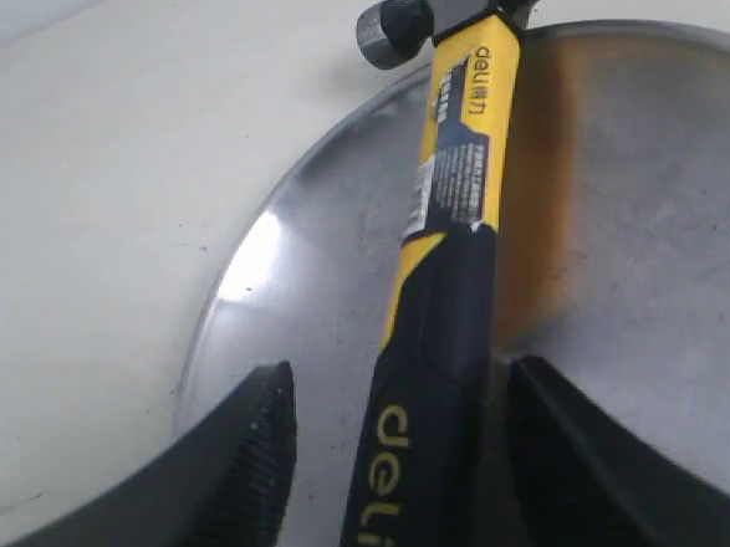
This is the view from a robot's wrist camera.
From the wrist camera's point of view, how high or low is the hammer near (x=466, y=122) relative to the gripper's aim (mm)? Moving 46 millimeters up aligns it.
What's the offset between my fingertips and the plate near (x=647, y=208), per axis of my own frame (mm)? You'd move 63 millimeters to the right, 25 millimeters up and 47 millimeters forward.
From the fingertips, how far forward (along the gripper axis) is the hammer near (x=466, y=122) (mm)? 51 millimeters from the fingertips.
Lateral offset, tool tip to the hammer near (x=466, y=122) (mm)? Around 17 millimeters to the right.
